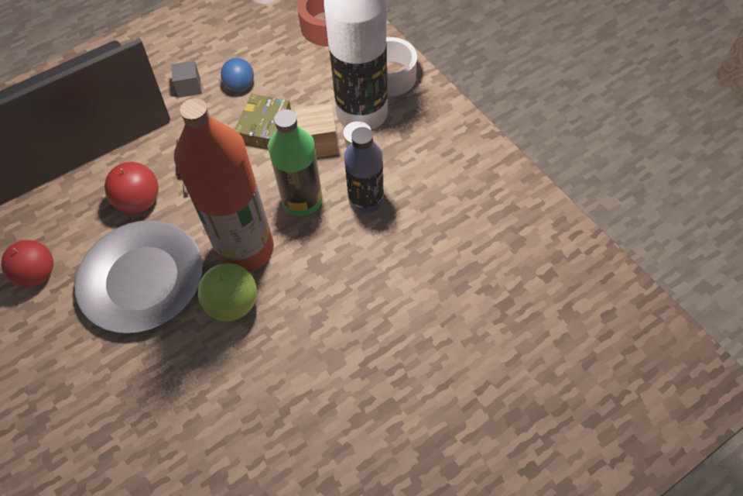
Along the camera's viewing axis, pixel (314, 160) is 990 millimeters out.
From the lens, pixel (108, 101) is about 1041 millimeters away.
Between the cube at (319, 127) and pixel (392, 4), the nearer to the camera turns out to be the cube at (319, 127).
